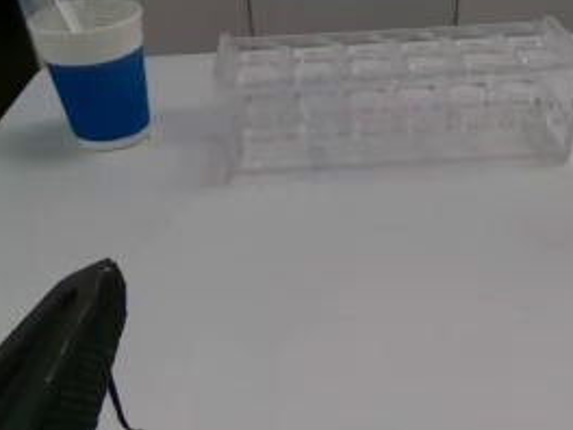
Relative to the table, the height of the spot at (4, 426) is 18.3 cm.
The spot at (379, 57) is 5.4 cm above the table.
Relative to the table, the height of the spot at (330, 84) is 5.7 cm.
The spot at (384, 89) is 5.1 cm above the table.
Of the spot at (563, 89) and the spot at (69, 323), the spot at (69, 323) is higher.
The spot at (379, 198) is 0.0 cm above the table.
